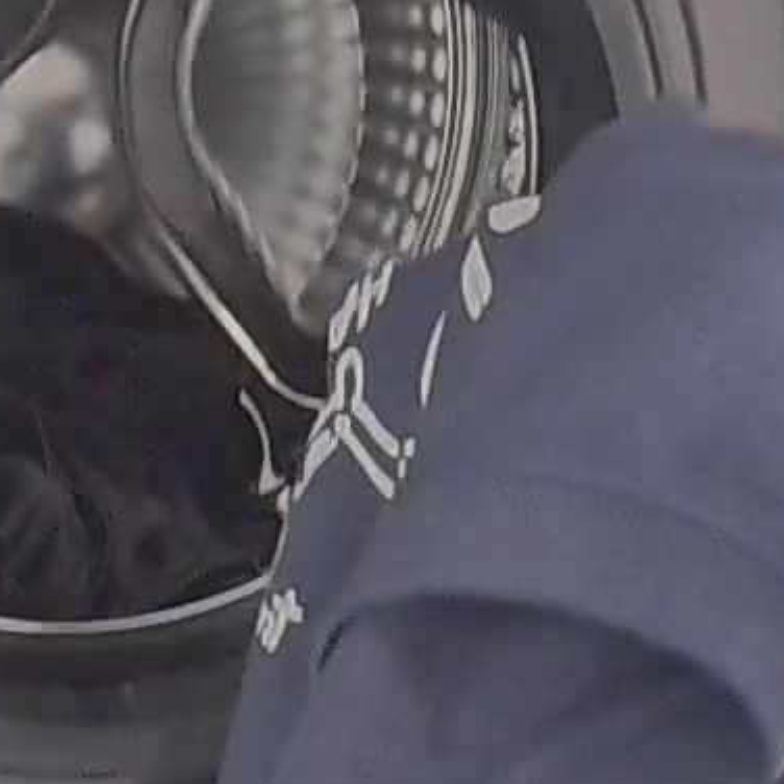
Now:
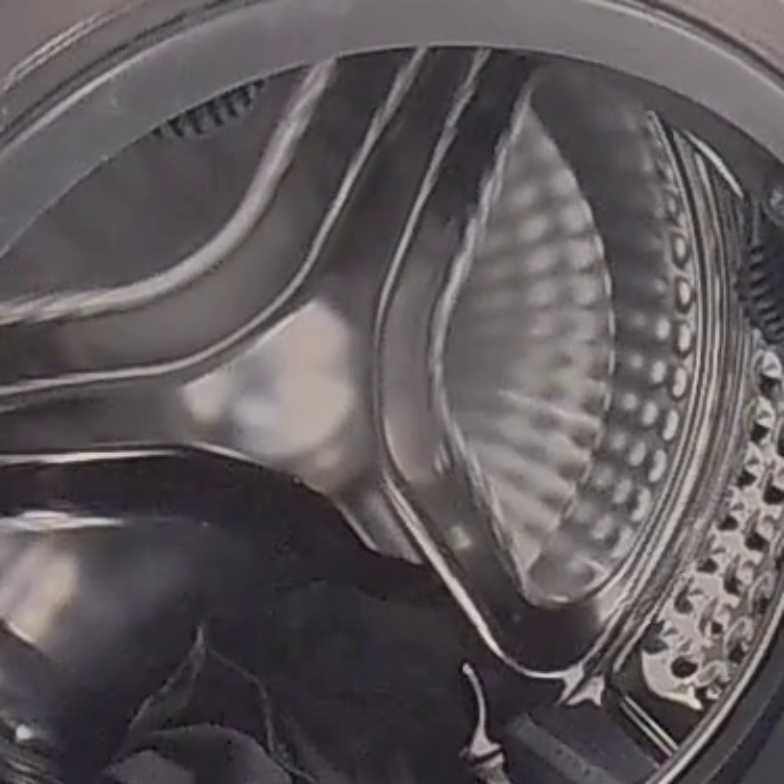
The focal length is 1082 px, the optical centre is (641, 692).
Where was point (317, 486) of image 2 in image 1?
[80, 228]
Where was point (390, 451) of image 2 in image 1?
[149, 191]
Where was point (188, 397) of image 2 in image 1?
out of view
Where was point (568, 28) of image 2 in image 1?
out of view
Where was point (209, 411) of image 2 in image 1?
out of view
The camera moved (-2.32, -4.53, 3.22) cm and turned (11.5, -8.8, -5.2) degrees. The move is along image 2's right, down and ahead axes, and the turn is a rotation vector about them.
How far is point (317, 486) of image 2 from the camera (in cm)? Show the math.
In image 1: (80, 228)
Lens distortion: too large to triangulate
Estimated depth ≈ 50.5 cm
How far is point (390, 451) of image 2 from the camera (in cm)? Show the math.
In image 1: (149, 191)
Lens distortion: too large to triangulate
Estimated depth ≈ 51.2 cm
